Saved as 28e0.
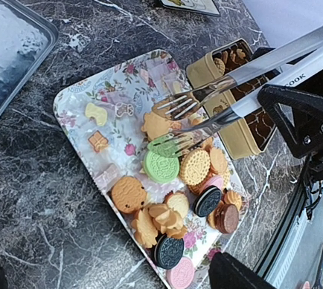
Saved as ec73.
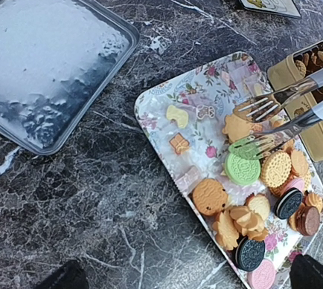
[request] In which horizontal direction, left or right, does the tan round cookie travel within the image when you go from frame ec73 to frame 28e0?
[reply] left
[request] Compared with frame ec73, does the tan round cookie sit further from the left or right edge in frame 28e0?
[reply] right
